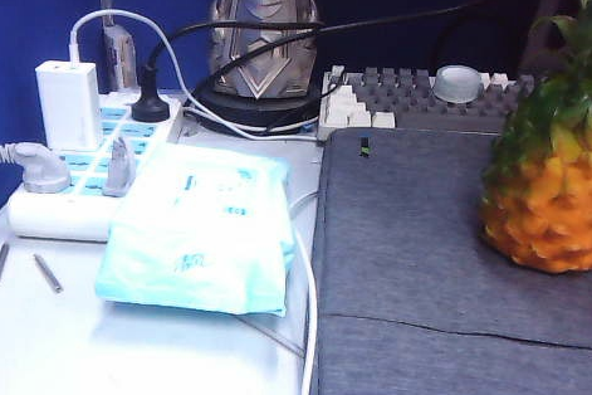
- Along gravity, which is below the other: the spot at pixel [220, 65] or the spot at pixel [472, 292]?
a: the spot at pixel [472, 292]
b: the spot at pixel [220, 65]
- a
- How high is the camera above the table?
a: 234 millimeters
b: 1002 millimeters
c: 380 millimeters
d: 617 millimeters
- a
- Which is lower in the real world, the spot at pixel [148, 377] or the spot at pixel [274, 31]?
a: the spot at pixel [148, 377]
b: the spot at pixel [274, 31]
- a
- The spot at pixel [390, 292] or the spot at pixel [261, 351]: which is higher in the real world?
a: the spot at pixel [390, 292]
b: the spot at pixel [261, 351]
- a
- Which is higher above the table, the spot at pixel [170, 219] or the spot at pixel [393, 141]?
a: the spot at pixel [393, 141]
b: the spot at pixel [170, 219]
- b
